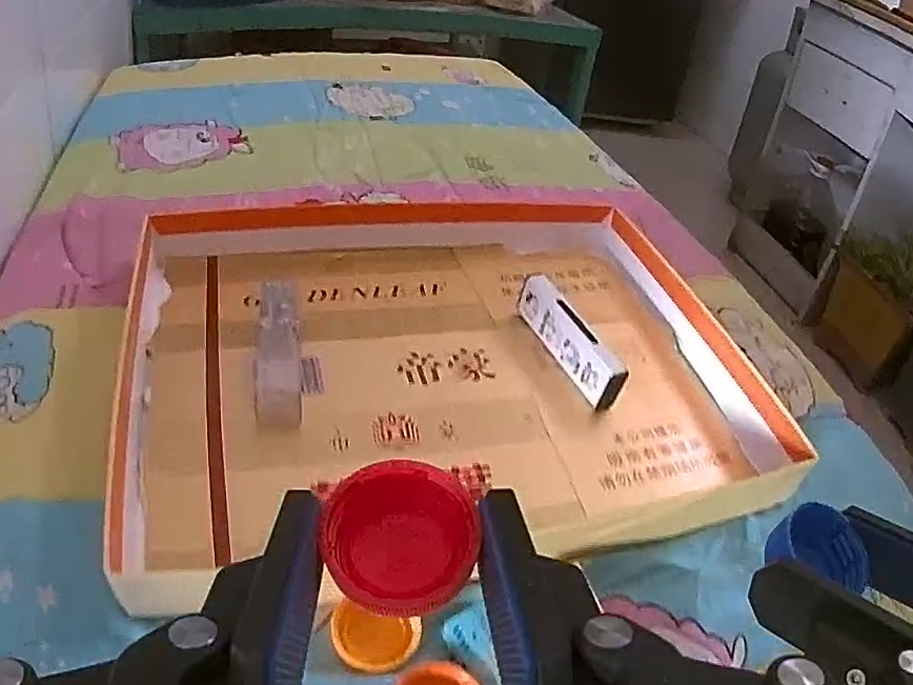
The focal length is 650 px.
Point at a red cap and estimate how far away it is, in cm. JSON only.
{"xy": [401, 536], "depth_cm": 12.5}
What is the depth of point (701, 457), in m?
0.291
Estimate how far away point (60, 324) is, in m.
0.313
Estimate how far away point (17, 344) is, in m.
0.297
